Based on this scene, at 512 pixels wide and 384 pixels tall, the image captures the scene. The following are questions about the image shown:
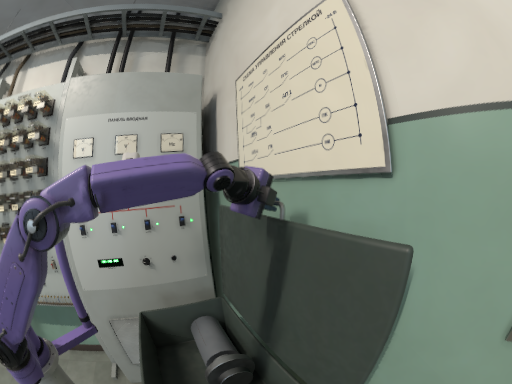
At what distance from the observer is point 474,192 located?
5.83 inches

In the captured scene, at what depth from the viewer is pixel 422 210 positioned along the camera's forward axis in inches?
9.14

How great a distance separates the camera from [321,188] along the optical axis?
439 millimetres

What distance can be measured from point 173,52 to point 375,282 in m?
1.81

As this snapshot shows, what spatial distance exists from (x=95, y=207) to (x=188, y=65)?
1.53 meters

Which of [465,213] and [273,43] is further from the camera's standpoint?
[273,43]

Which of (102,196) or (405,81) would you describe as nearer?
(102,196)

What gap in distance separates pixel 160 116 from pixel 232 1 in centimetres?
92.0

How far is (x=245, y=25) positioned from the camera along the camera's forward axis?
69.1 cm

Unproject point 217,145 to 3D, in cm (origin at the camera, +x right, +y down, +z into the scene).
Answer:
(-22.4, -27.0, 108.2)

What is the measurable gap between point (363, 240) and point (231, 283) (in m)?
0.60

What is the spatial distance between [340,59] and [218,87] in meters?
0.89

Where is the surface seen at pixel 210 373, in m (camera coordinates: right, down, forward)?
(-0.144, 0.576, 0.406)

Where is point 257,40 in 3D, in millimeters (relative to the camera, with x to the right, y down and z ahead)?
(6, -618, 617)

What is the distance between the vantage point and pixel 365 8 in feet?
0.76

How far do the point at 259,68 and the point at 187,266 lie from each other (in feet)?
3.24

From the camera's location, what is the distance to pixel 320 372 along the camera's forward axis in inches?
10.74

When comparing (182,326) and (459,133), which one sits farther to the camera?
(182,326)

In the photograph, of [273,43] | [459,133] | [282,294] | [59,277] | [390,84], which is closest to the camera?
[459,133]

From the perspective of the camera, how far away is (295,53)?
1.433 feet

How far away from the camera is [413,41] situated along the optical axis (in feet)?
0.59

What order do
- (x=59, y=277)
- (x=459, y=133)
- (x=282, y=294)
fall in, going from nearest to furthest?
(x=459, y=133), (x=282, y=294), (x=59, y=277)

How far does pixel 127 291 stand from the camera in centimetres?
76.5
